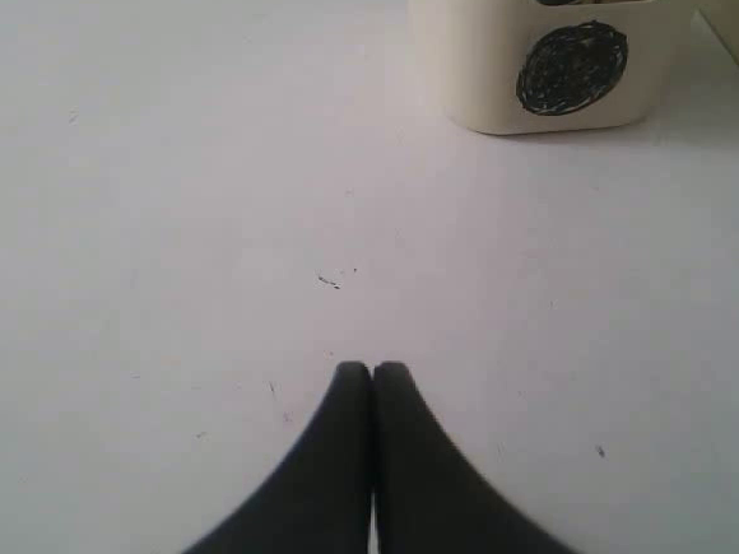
how far is it pixel column 604, row 246 to pixel column 293, row 161
(in inches)
=> 7.5
Camera-to-pixel column 631, row 445 range (inches)?
=> 9.9
What's the camera's distance to pixel column 264, row 261 (inches)?
=> 12.8
What's the camera depth reading for pixel column 277, row 264 (inches)?
=> 12.8
Can you measure pixel column 631, row 445 to pixel column 14, row 46 (inches)?
=> 21.0
